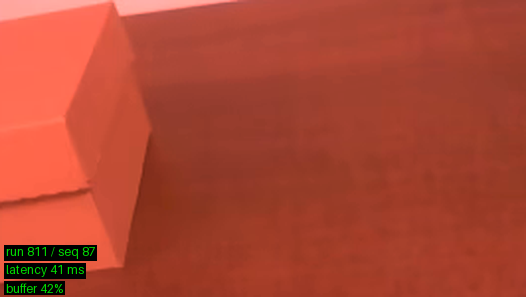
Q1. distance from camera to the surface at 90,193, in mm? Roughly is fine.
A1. 319 millimeters

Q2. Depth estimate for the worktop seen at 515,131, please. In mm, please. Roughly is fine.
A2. 395 millimeters

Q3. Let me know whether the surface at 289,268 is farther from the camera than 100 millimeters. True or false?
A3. true

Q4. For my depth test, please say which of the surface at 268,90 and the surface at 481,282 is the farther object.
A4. the surface at 268,90

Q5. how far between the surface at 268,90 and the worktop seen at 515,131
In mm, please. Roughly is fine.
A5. 175 millimeters

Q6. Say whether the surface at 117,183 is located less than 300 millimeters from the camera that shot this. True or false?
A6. false

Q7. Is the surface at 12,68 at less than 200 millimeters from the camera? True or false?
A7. false

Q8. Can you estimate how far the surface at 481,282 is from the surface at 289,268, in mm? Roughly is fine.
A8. 92 millimeters

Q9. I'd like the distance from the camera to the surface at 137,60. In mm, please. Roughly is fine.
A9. 553 millimeters

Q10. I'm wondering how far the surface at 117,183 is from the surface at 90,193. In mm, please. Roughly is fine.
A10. 43 millimeters

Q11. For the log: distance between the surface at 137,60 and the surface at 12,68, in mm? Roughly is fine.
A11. 217 millimeters

